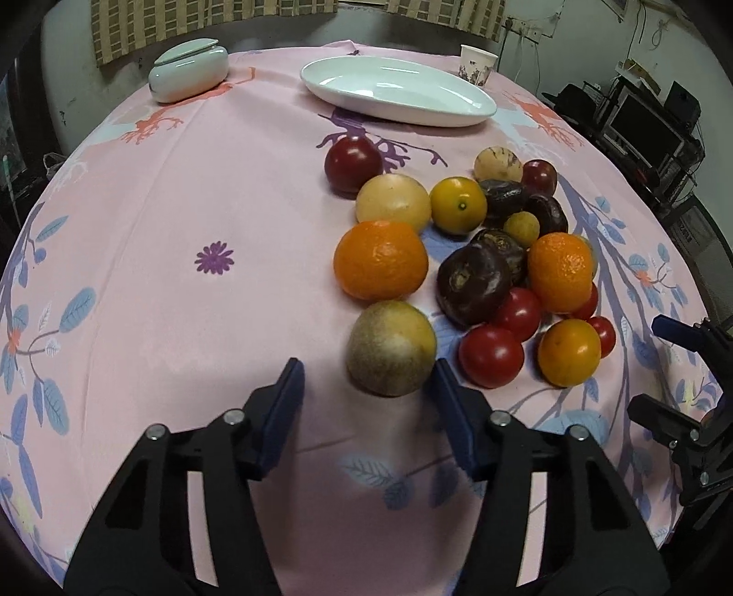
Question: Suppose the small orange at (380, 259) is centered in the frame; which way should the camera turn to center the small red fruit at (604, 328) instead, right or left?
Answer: right

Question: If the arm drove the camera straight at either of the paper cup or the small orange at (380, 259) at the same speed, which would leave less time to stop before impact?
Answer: the small orange

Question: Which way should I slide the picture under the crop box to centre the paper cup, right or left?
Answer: left

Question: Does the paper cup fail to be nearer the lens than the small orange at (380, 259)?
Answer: yes

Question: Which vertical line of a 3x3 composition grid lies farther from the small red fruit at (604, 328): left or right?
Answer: left

